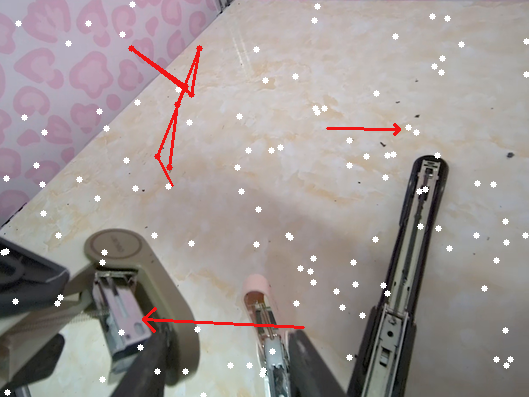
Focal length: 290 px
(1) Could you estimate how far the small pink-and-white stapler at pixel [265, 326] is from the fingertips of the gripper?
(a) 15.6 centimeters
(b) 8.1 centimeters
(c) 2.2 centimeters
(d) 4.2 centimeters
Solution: a
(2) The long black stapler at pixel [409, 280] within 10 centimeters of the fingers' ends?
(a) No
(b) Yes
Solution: a
